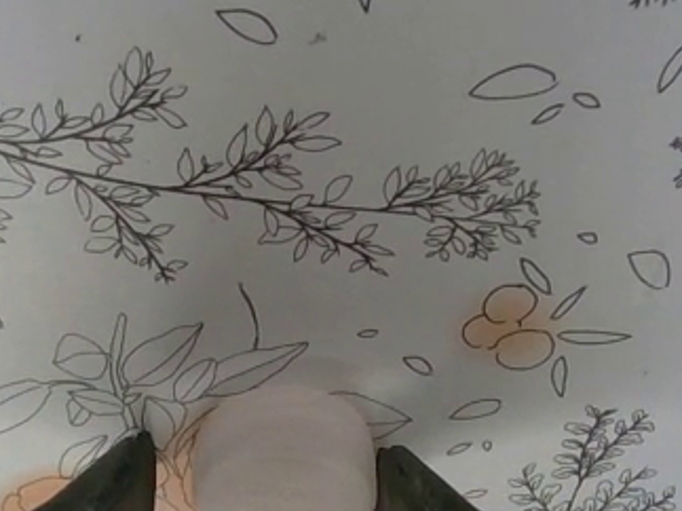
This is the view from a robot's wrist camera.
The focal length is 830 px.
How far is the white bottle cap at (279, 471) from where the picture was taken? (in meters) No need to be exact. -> Estimated at 0.14 meters.
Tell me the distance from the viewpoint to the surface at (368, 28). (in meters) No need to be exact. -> 0.11 meters.
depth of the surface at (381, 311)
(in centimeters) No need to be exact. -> 13 centimeters.
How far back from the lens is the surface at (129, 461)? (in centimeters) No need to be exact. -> Approximately 13 centimeters.
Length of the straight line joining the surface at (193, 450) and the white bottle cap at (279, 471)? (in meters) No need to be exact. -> My estimate is 0.02 meters.
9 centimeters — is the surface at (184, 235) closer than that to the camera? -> No.
